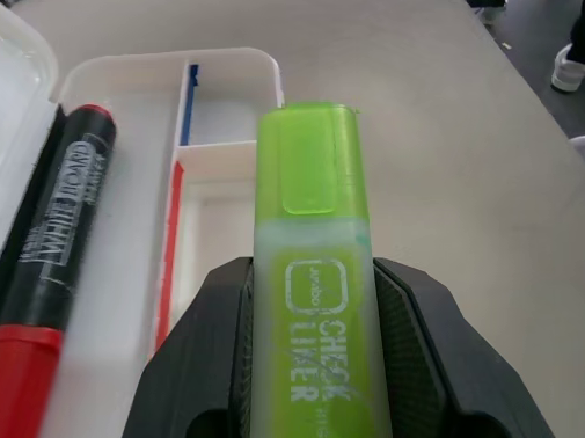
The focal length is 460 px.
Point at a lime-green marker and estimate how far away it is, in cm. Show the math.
Pixel: (316, 314)
Edges: (254, 312), (377, 312)
Size in pixels = 377 - 254 = 123 px
Actual size: about 2.3 cm
Distance = focal length * actual size / size in pixels = 460 * 2.3 / 123 = 8.6 cm
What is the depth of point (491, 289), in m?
0.131
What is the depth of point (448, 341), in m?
0.067
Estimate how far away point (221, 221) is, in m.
0.145
